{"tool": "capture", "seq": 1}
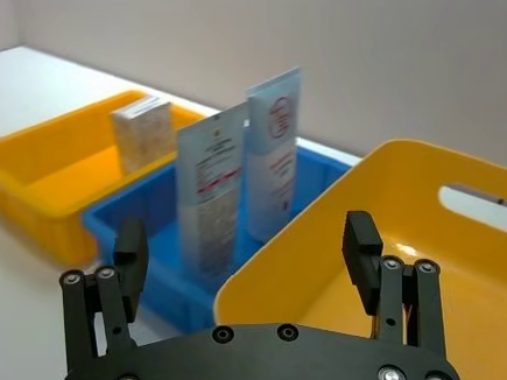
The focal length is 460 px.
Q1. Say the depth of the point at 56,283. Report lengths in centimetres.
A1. 44.4

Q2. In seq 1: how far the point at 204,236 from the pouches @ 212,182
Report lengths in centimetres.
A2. 5.3

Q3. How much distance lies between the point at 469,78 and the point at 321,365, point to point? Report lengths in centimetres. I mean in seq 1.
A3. 50.9

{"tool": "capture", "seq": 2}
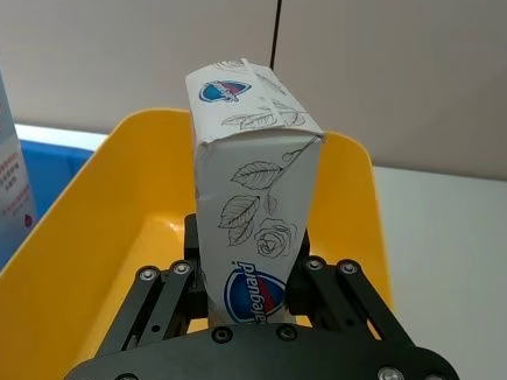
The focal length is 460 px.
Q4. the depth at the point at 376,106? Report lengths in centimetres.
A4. 50.9

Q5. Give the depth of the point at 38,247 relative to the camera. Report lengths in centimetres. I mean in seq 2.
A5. 25.4

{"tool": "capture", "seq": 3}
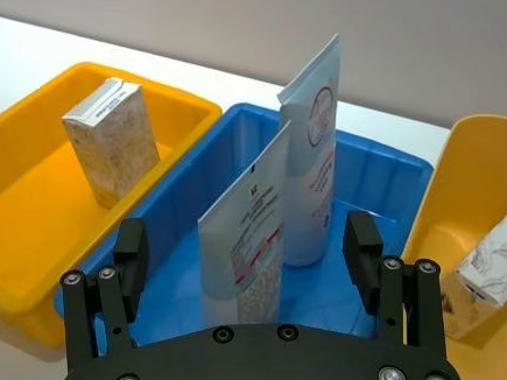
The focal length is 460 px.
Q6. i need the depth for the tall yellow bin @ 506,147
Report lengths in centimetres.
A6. 33.5

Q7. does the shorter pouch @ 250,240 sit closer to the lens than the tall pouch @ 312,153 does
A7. yep

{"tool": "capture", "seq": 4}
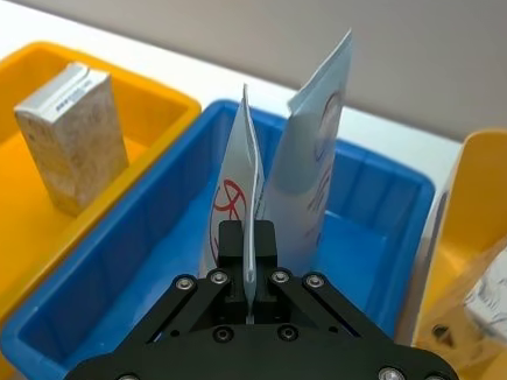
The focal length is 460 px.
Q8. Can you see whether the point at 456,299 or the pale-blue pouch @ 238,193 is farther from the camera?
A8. point at 456,299

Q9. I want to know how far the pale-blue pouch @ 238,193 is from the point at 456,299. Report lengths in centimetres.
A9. 18.3

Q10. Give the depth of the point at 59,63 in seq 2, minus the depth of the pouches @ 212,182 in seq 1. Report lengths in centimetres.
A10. 15.3

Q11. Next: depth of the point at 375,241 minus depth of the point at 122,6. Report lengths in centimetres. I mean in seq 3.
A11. -41.7

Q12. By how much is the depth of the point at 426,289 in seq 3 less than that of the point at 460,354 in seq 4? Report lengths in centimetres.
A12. 14.0

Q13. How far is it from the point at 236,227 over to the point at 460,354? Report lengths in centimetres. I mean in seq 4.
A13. 19.9

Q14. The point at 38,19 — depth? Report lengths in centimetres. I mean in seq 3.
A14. 66.7

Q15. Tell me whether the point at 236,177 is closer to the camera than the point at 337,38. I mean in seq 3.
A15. nope

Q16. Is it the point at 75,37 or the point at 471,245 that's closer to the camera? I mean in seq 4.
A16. point at 471,245

